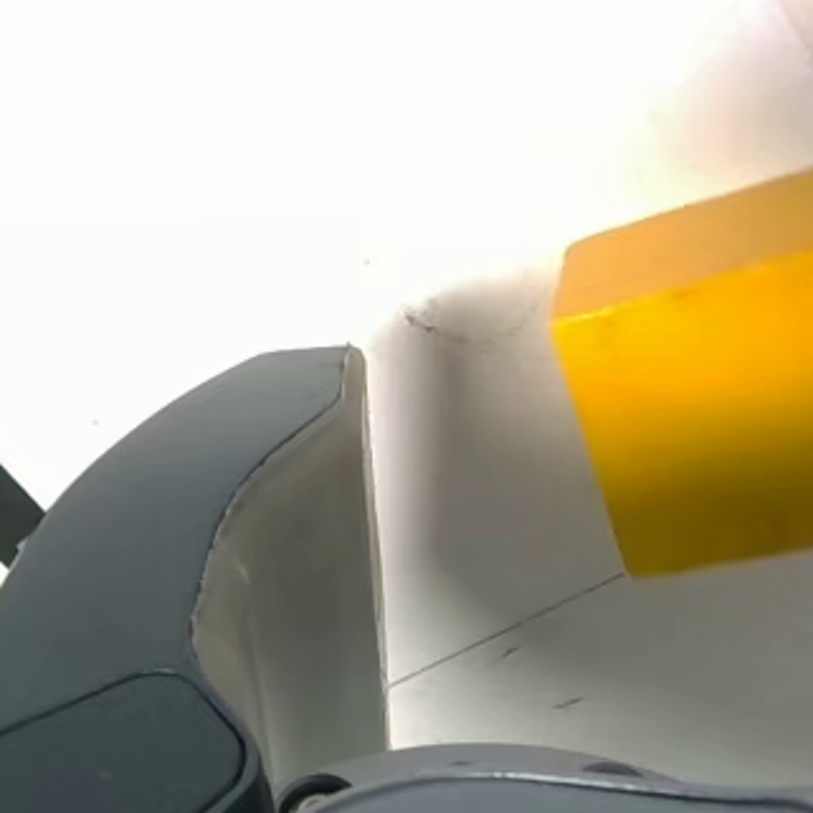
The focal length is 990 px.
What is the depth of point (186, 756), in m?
0.069
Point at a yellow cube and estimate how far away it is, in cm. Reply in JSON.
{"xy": [728, 333], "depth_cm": 11.9}
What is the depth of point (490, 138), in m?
0.156
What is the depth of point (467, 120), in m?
0.156
